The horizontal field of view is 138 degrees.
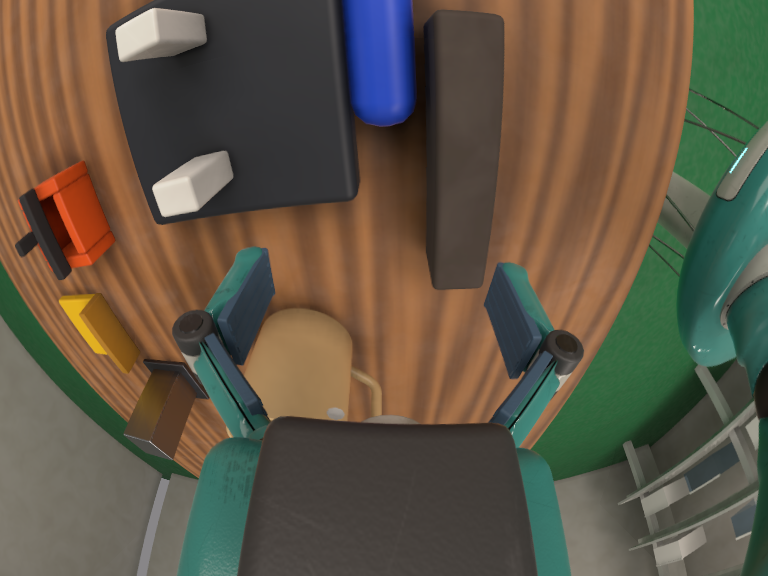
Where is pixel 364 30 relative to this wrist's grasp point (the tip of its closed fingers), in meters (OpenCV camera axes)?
(-0.010, -0.138, 0.001)

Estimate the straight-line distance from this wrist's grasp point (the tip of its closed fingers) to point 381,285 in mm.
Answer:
167

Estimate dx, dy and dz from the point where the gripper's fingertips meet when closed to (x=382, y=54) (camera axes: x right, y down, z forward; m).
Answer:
(0.000, -0.125, 0.009)

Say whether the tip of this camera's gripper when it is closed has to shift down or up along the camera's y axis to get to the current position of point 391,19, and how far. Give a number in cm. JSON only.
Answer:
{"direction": "up", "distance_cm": 14.3}

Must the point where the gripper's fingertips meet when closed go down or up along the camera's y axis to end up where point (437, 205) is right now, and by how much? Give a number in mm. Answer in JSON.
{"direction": "up", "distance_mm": 47}

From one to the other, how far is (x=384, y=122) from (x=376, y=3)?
0.075 meters

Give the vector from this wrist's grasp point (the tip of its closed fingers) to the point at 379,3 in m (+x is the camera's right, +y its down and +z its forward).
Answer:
(-0.002, -0.150, -0.011)

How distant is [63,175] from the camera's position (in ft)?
0.582

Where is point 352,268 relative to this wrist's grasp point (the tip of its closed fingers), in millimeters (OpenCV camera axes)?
(-28, -13, 154)

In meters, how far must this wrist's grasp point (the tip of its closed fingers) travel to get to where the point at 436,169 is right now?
0.085

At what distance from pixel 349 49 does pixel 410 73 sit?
0.039m

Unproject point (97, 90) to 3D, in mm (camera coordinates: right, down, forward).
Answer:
(-258, -178, 163)

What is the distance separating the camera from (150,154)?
180mm

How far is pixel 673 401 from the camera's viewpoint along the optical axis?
2354mm

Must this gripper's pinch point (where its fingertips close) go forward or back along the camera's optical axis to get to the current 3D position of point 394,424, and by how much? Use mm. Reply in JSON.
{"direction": "back", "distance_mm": 100}

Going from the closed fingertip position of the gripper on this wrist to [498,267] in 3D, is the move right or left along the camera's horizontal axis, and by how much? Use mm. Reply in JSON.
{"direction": "right", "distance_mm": 49}

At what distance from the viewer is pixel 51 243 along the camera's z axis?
0.645 ft

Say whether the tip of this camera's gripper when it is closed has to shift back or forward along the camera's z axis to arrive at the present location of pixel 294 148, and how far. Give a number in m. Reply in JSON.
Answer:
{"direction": "forward", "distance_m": 0.051}

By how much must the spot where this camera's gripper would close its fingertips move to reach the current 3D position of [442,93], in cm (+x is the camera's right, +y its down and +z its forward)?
(3.3, -10.0, 1.3)

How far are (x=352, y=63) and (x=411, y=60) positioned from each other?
3.5 cm
